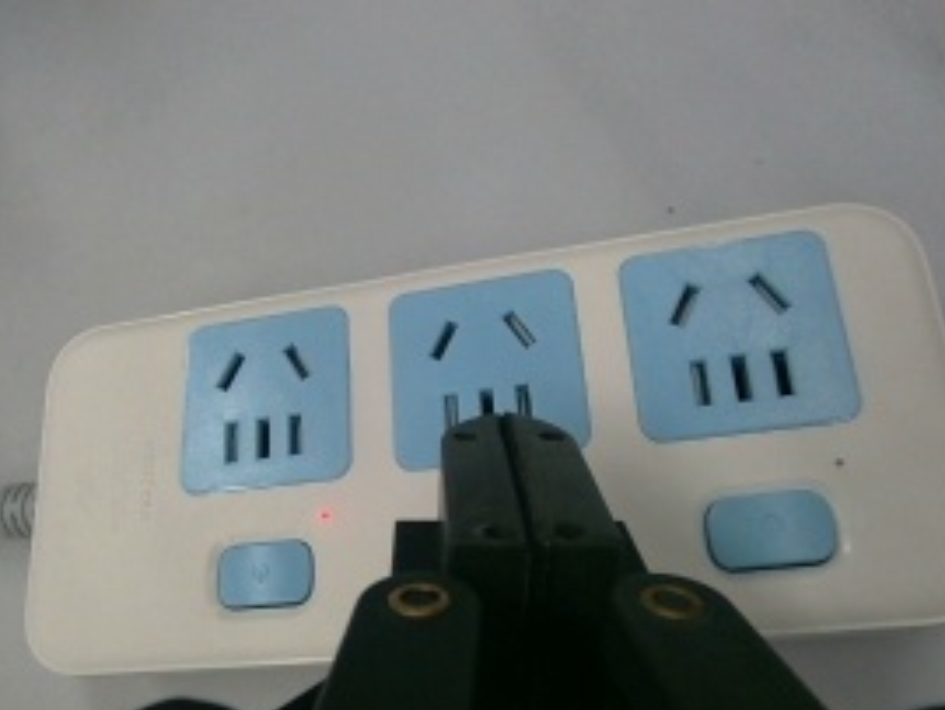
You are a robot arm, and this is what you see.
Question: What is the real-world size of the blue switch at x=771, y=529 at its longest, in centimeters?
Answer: About 1.8 centimeters

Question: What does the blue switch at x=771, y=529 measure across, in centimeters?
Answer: About 1.1 centimeters

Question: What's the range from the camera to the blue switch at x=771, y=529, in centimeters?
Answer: About 11.6 centimeters

